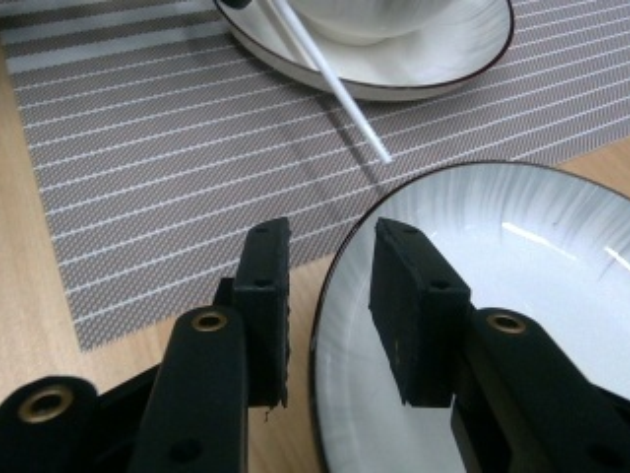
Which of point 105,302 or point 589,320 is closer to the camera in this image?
point 105,302

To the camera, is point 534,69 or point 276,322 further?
point 534,69

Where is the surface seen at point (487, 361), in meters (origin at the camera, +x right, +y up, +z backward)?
(0.026, -0.019, -0.066)

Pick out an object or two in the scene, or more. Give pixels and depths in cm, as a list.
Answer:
- shallow white plate [540, 296]: 18.9 cm
- white chopstick [329, 75]: 19.2 cm
- dark-rimmed saucer [434, 60]: 25.8 cm

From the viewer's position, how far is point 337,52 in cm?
24.7

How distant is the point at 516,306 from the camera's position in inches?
7.26

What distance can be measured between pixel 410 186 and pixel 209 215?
0.285ft

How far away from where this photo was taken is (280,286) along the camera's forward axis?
0.251ft

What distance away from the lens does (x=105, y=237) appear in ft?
0.571

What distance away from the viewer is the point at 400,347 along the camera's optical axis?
85 millimetres

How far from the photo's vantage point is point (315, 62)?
19.7 centimetres

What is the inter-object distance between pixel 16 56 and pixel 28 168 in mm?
74

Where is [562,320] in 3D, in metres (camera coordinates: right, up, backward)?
(0.103, -0.035, -0.186)

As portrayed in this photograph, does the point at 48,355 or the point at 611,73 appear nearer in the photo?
the point at 48,355

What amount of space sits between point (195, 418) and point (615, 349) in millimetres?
192

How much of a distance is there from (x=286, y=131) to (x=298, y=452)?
14.8 centimetres

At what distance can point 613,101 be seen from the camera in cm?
28.5

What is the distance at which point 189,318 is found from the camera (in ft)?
0.234
